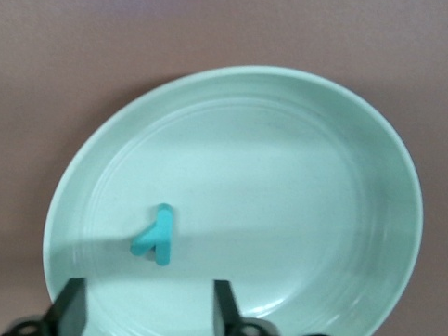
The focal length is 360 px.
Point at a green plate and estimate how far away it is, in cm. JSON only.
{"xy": [321, 158], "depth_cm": 19.3}
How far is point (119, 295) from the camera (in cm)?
21.0
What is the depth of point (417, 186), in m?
0.181
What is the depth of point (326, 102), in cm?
17.0
